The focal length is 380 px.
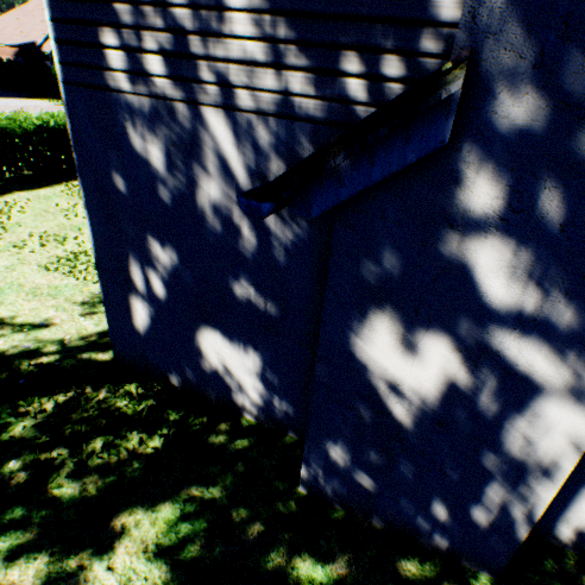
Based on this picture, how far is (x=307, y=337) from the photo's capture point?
3.89 meters

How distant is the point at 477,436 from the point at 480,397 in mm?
380

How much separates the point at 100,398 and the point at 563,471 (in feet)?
16.1

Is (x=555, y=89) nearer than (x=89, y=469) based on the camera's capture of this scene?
Yes

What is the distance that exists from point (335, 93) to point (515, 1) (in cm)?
129

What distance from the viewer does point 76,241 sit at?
9.05 metres

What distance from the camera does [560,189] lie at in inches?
76.7

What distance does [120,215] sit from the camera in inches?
169

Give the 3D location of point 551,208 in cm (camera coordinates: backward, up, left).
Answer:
(-200, 46, -142)

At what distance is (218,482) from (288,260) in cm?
248

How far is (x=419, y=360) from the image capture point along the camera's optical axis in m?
2.76

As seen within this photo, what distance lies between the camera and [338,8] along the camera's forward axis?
101 inches

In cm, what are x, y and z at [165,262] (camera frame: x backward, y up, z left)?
(-429, 33, 138)

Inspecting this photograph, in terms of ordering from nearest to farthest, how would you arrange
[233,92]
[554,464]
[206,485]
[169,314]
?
[554,464], [233,92], [206,485], [169,314]

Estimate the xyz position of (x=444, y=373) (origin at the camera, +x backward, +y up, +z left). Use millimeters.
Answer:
(-2714, -597, -1113)

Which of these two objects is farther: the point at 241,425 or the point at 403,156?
the point at 241,425

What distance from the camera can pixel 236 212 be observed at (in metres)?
3.62

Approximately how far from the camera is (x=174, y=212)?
155 inches

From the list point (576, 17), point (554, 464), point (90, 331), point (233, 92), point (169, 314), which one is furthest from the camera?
point (90, 331)

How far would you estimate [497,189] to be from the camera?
6.81 feet

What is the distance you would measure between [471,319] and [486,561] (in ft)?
8.20

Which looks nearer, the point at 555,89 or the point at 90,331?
the point at 555,89

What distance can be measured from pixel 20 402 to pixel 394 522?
14.8 feet
